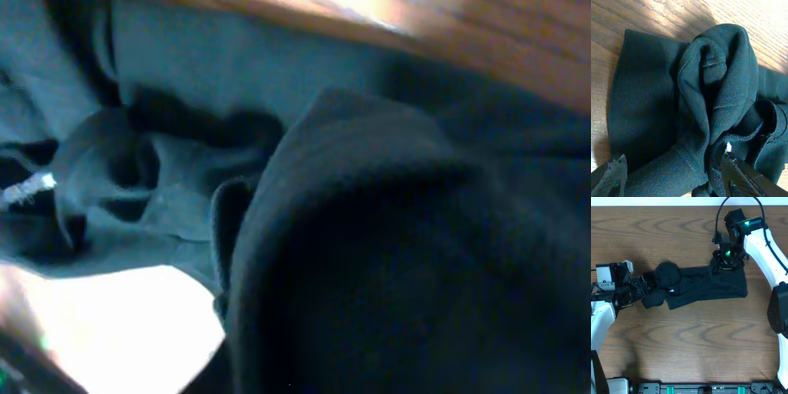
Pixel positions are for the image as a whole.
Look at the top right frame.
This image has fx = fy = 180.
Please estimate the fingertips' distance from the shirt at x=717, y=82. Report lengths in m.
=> ~0.081 meters
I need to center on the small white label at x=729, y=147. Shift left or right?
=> right
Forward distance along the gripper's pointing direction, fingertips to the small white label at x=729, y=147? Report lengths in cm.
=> ~5.4 centimeters
